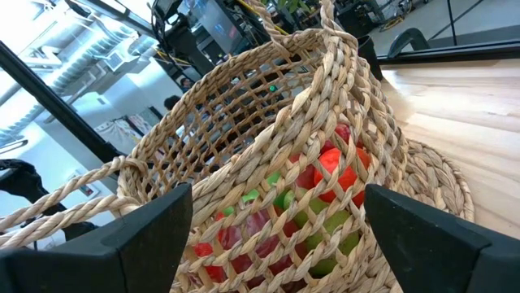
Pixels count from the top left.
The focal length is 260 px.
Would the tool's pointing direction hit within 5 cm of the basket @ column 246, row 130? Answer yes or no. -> no
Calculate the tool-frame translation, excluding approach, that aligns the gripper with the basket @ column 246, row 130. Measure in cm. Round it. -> 3 cm left, 8 cm down
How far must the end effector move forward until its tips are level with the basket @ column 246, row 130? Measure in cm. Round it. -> around 34 cm
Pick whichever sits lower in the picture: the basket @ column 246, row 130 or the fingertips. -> the fingertips
